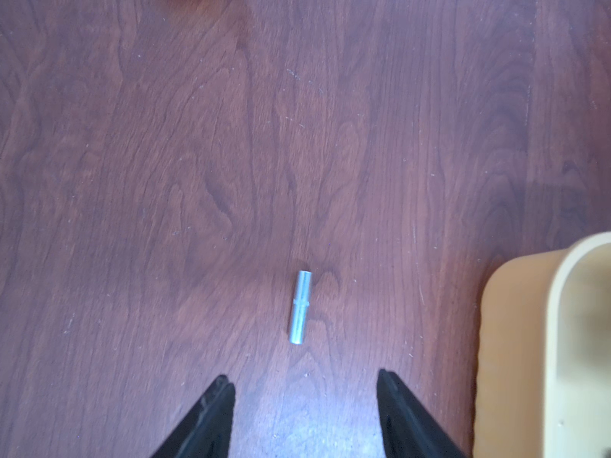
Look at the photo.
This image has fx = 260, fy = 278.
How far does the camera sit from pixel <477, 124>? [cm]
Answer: 21.8
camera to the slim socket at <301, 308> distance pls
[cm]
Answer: 17.8
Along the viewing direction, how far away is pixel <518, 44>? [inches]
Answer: 9.1
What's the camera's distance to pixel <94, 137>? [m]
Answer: 0.191
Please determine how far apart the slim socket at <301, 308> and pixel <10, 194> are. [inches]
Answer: 8.5
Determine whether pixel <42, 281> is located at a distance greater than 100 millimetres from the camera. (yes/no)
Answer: yes
